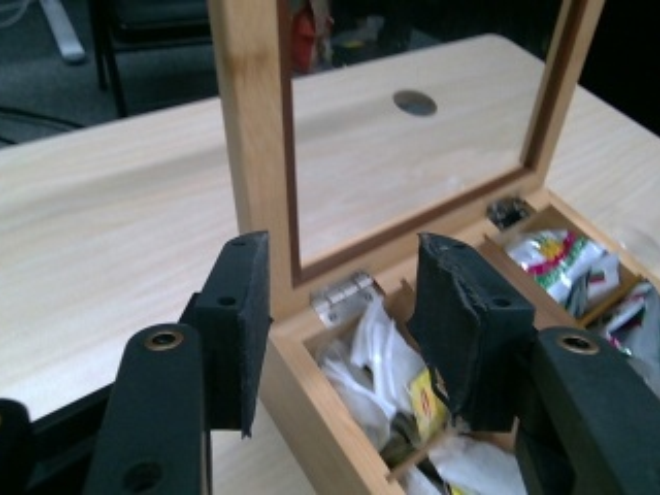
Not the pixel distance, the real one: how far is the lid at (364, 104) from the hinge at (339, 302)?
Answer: 9.6 cm
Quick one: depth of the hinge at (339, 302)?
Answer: 22.6 cm
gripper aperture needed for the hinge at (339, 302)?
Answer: 1.9 cm
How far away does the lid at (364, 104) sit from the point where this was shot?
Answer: 20.1 cm
